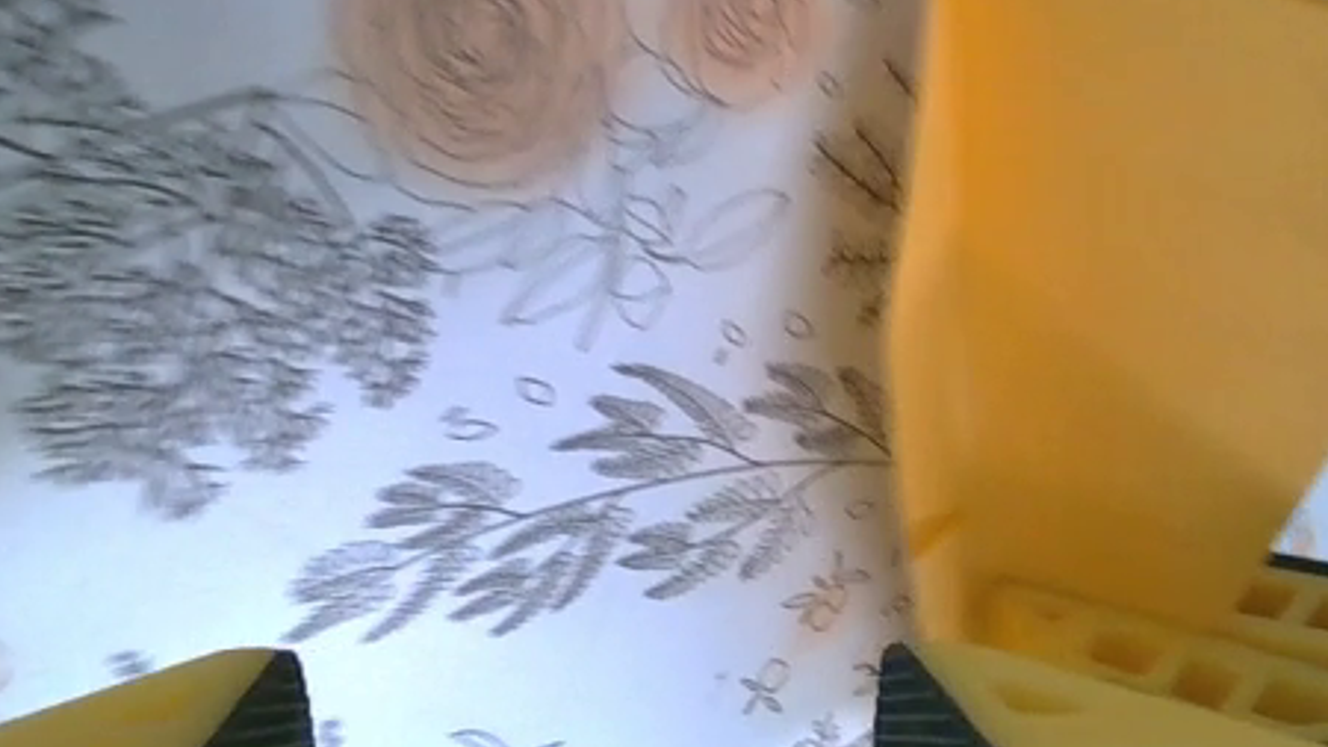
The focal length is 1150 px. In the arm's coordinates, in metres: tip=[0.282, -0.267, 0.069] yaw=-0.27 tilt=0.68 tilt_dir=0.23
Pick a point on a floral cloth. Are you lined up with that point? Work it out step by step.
Floral cloth: at (60, 243)
Spot straight below the gripper: (329, 511)
Error right in the picture ≈ -0.028 m
Error up in the picture ≈ 0.035 m
Picture right, in the arm's axes = (cos(yaw), sin(yaw)) = (cos(-0.27), sin(-0.27)) = (0.964, -0.267)
Picture up, in the arm's axes = (-sin(yaw), cos(yaw)) = (0.267, 0.964)
Move = error right × picture right + error up × picture up = -0.028 × (0.964, -0.267) + 0.035 × (0.267, 0.964) = (-0.018, 0.041) m
Target = tip + move = (0.282, -0.267) + (-0.018, 0.041) = (0.264, -0.226) m
Length of the move = √((-0.018)² + 0.041²) = 0.045 m
Lined up (within 0.02 m)? 0.045 ≥ 0.02, so no
